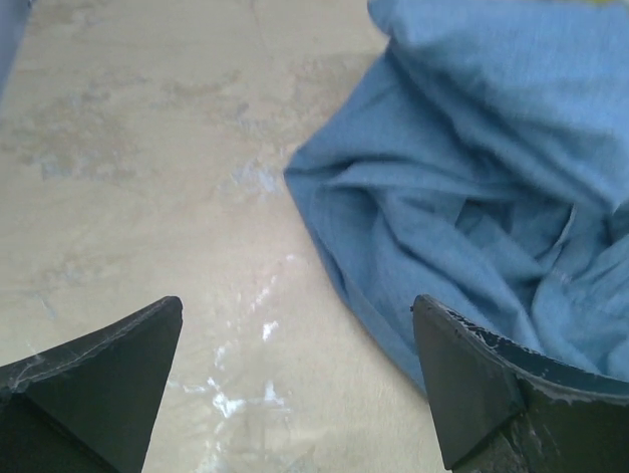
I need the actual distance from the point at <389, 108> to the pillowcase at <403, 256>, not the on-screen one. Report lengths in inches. 4.1 in
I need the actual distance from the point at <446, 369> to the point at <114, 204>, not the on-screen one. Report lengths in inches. 10.4 in
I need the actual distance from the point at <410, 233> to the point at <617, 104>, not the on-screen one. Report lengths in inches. 4.7 in
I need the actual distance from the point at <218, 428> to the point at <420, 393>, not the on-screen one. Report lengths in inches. 4.7 in
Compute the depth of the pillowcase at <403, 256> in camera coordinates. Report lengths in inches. 9.2 in
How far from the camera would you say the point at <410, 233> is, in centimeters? 23.7 cm
